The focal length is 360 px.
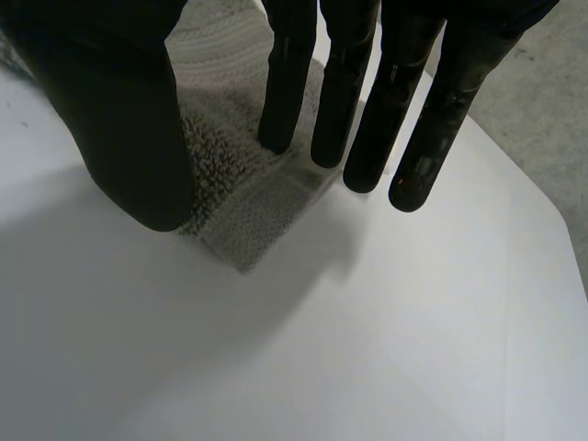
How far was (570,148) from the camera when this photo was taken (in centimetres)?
54.1

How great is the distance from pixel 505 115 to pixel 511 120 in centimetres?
1.2

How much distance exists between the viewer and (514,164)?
56.7 centimetres

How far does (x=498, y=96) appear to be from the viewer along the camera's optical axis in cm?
56.0

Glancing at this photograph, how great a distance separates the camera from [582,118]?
51.9cm

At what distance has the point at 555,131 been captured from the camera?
54.2cm

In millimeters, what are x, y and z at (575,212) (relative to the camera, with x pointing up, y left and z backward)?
(8, -455, -573)

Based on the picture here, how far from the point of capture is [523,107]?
54.9 cm

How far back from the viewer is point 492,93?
56.1cm

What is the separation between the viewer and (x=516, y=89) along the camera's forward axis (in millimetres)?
544

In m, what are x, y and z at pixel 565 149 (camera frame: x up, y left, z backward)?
(0.104, -0.417, -0.544)

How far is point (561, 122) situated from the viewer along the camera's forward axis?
53.3cm

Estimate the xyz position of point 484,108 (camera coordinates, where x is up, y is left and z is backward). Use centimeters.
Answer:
(17.4, -31.0, -57.5)
